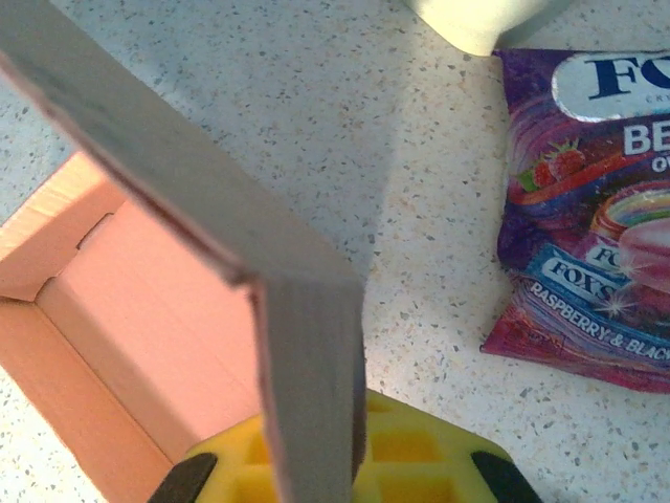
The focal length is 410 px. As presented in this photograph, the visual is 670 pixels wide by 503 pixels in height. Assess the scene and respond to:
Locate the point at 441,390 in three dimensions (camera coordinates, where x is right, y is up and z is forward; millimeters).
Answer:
(48, -61, 186)

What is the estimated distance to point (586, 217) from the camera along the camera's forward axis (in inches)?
6.62

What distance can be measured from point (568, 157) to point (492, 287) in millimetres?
64

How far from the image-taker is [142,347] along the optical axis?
0.671 feet

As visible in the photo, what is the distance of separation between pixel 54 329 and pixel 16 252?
47mm

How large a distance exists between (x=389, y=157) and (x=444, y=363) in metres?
0.103

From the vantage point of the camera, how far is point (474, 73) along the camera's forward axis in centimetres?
20.7

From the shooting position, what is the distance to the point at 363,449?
0.065 m

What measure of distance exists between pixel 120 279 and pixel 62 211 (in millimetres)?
42

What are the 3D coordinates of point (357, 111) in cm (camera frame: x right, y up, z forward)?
(1.1, 7.5, 21.3)

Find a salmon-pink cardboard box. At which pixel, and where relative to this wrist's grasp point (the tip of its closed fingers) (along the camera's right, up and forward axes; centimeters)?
(136, 304), offset (-10.3, 1.0, 11.5)

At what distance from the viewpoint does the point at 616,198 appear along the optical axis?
0.161 m

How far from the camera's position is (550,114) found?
0.169 meters

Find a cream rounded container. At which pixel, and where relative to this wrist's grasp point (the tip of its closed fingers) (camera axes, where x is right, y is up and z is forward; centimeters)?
(476, 21), offset (6.3, 14.2, 9.3)

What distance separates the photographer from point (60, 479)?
20.5 cm

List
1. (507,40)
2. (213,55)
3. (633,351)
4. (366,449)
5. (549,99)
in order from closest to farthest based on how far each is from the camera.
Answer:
(366,449), (633,351), (549,99), (507,40), (213,55)

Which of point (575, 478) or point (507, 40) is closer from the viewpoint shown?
point (575, 478)

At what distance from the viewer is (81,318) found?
21.1 centimetres

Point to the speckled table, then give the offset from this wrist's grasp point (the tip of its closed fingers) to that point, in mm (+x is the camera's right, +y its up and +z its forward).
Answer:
(314, 94), offset (-13, 120, 125)

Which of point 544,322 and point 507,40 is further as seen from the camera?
point 507,40
